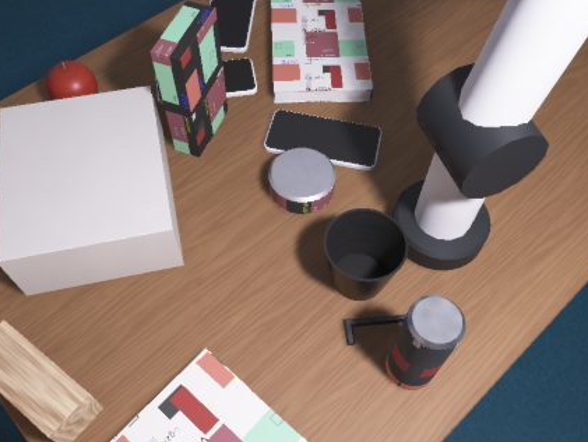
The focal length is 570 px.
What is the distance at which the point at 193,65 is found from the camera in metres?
0.669

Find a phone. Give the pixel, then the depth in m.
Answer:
[324, 139], 0.785 m

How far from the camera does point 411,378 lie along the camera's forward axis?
0.573m

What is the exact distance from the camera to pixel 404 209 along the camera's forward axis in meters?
0.693

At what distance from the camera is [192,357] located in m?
0.625

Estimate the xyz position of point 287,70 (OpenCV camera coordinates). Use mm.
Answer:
(-10, -214, 834)

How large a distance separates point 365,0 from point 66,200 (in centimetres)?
59.0

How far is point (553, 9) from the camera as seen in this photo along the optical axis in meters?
0.424

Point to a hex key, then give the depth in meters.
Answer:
(368, 322), 0.641 meters

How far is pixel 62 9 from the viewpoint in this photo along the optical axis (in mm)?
2183

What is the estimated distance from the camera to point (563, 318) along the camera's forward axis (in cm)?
153.6

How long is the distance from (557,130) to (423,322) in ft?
1.476

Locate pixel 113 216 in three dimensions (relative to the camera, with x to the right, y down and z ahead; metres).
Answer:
(-0.196, -0.005, 0.625)

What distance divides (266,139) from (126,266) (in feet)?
0.844

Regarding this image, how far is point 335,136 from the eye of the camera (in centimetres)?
78.8
